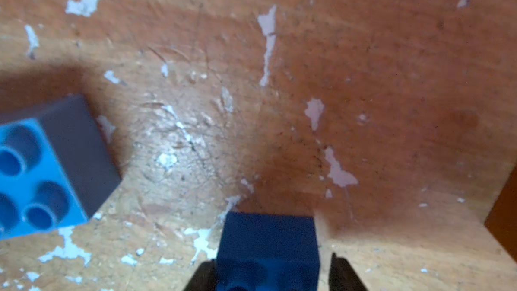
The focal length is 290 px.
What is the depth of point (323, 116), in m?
0.092
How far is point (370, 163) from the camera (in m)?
0.097
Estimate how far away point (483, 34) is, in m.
0.082
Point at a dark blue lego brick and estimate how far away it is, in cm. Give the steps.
Location: (269, 254)
Edges: (218, 277), (317, 284)
Apparent size = √((317 − 218)² + (284 − 277)²) = 99 px
True size ≈ 2.9 cm
Depth = focal length × true size ÷ apparent size = 290 × 2.9 ÷ 99 = 8.5 cm
